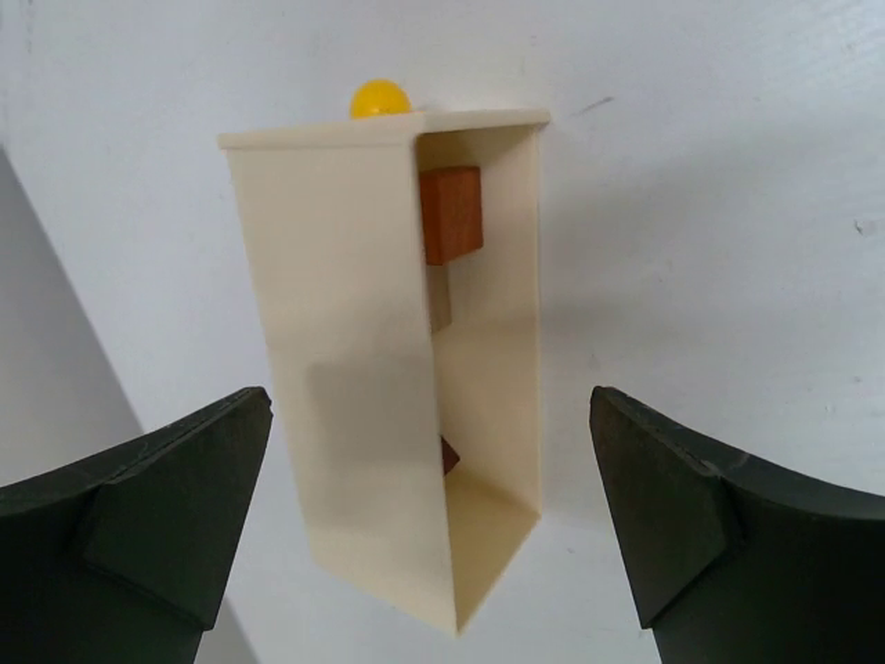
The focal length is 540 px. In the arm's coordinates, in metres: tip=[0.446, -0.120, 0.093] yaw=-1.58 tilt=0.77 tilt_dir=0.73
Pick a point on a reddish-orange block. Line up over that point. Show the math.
Reddish-orange block: at (450, 190)
Where the gripper would land: (425, 398)
Offset right in the image ~ -0.020 m, after correcting for the viewing angle (in raw pixels, the point is right of the landing spot)
Offset up in the image ~ 0.052 m
Image right, in the arm's axes = (cos(yaw), sin(yaw)) = (cos(-1.58), sin(-1.58)) = (-0.009, -1.000)
Image up, in the arm's axes = (-sin(yaw), cos(yaw)) = (1.000, -0.009)
Move = offset right * image right + offset up * image up = -0.020 * (-0.009, -1.000) + 0.052 * (1.000, -0.009) = (0.052, 0.020) m
Goal = tip + move = (0.446, -0.120) + (0.052, 0.020) = (0.498, -0.100) m
Length of the move = sqrt(0.052**2 + 0.020**2) = 0.056 m
Lined up to begin with (within 0.02 m)? 0.056 >= 0.02, so no
